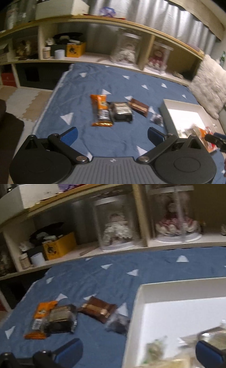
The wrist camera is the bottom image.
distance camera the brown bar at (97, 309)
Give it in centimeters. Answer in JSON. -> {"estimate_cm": 40.2}
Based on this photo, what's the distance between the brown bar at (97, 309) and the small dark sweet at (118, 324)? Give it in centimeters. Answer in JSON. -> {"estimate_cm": 7.9}
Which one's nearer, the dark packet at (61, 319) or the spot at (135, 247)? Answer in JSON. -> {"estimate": "dark packet at (61, 319)"}
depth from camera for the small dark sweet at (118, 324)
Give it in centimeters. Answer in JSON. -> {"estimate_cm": 34.0}
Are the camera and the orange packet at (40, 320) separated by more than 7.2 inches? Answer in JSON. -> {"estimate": true}
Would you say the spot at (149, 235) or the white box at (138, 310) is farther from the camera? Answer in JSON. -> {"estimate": "spot at (149, 235)"}
